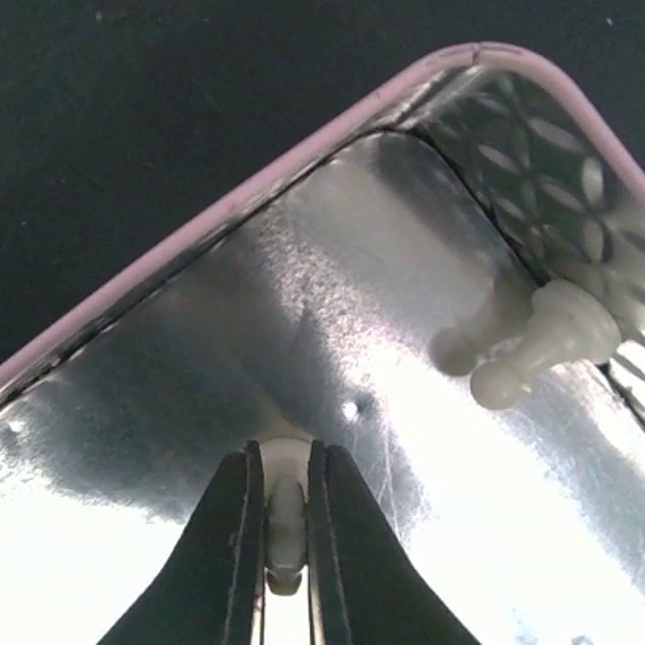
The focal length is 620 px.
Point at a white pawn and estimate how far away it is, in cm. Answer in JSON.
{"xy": [571, 329], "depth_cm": 9.8}
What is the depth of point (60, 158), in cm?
11.4
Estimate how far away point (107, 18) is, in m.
0.12
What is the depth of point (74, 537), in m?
0.11
